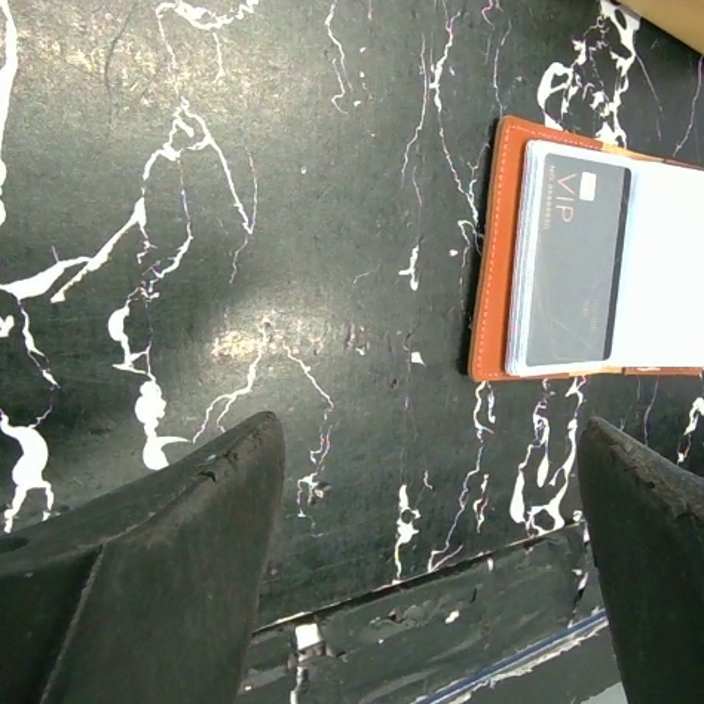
What is the longest dimension of the dark card located at <582, 199>? (Unit: m) Number only. -> 0.084
Find the depth of the dark card located at <582, 199>. (Unit: m) Number only. -> 0.266
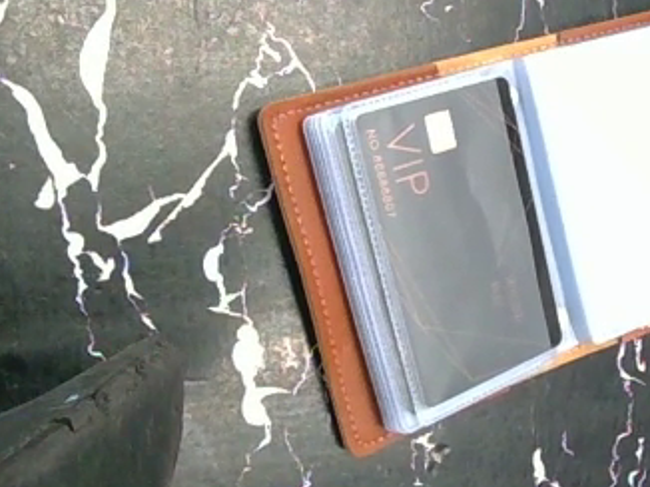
What is the longest dimension of the dark grey credit card located at <449, 196>? (Unit: m) Number only. -> 0.085
Find the depth of the dark grey credit card located at <449, 196>. (Unit: m) Number only. -> 0.247
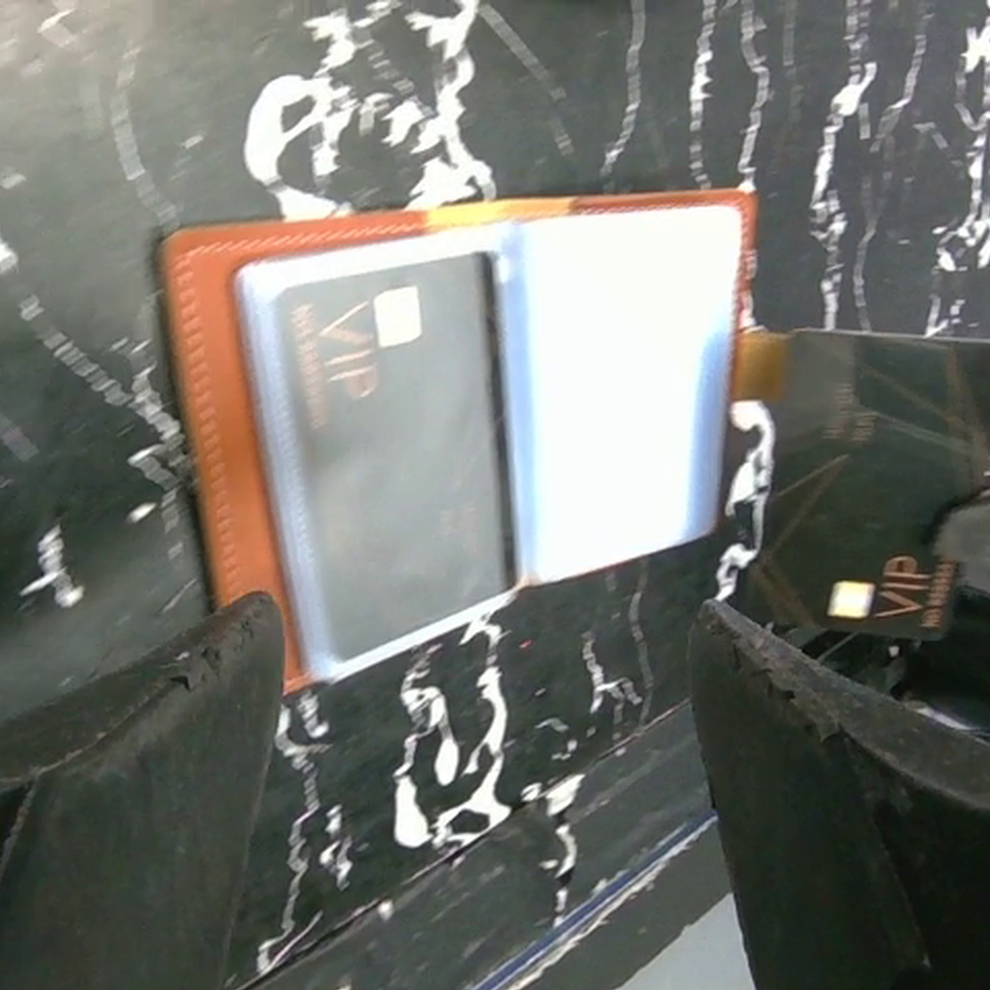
Find the depth of the dark card located at <887, 412>. (Unit: m) Number only. -> 0.221
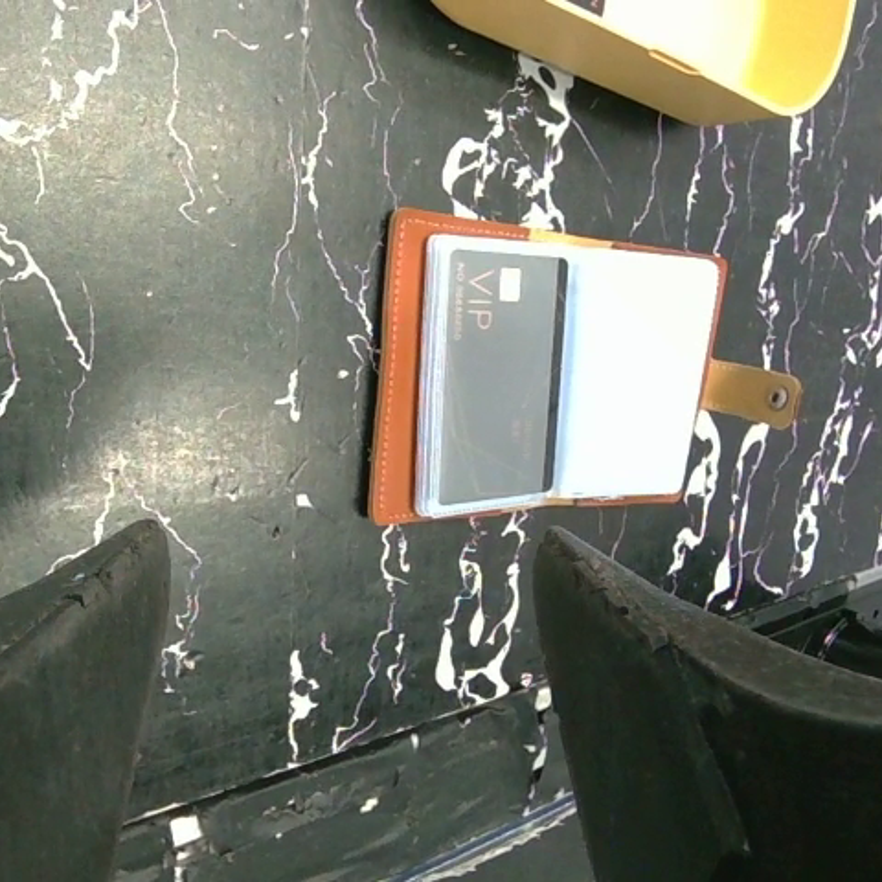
Find the depth of the dark card located at <502, 293>. (Unit: m) Number only. -> 0.271
